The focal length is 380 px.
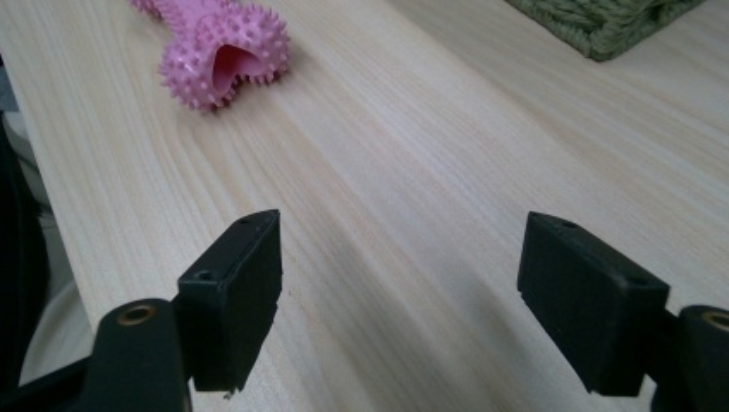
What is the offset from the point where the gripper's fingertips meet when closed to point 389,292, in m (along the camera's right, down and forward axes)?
(0.000, 0.023, 0.015)

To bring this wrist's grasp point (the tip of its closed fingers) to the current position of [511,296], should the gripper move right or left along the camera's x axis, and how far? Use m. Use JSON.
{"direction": "right", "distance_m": 0.039}

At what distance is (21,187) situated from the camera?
0.27 metres

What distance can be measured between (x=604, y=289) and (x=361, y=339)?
76 mm

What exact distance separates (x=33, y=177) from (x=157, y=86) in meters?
0.18

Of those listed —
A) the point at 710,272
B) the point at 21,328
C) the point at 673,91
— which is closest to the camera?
the point at 710,272

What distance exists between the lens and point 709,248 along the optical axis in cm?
11.9

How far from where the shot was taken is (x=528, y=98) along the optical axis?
0.15m

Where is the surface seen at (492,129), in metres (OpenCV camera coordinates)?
(0.052, -0.031, 0.150)

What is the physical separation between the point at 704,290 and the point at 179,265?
0.18 metres

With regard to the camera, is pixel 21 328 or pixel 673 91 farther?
pixel 21 328

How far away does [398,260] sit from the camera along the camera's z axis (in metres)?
0.13

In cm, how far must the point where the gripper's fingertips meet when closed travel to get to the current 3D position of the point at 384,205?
3.1

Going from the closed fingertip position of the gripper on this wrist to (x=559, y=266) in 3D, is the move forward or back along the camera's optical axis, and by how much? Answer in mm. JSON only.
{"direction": "back", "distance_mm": 32}

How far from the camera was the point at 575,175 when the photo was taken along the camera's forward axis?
0.448 ft

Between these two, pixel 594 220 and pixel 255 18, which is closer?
pixel 594 220

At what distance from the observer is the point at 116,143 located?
174mm

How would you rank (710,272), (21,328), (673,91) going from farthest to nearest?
(21,328) > (673,91) > (710,272)

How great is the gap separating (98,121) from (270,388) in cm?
15.5

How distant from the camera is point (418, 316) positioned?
0.12m

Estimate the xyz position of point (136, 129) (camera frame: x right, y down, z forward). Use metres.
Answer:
(-0.108, -0.036, 0.176)

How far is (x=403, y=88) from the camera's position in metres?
0.17

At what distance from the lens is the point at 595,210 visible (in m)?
0.13

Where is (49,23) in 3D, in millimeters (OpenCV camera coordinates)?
(-190, -111, 225)

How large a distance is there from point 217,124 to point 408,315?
0.12 meters

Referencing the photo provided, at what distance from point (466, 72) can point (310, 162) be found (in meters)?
0.08
